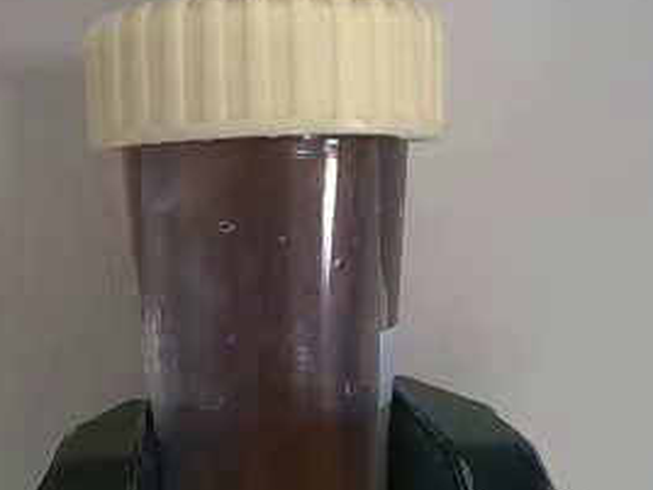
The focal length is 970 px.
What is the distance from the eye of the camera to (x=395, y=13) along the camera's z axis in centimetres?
8.2

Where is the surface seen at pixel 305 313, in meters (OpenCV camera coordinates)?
(-0.002, 0.006, 0.082)

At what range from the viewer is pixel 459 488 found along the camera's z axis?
75 millimetres

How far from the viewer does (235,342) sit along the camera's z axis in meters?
0.081

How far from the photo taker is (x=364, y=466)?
0.283 ft

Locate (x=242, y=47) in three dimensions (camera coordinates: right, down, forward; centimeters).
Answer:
(-0.7, -1.5, 7.7)

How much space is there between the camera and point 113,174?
8.9cm

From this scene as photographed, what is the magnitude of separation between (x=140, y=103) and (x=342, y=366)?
0.028 metres

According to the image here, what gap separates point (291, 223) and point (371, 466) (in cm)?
2.4

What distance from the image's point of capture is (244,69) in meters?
0.077

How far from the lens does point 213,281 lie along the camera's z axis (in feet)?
0.266

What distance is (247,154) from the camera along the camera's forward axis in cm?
8.0

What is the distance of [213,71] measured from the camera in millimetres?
77

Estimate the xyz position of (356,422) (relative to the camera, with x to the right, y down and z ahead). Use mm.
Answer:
(3, 16, 85)
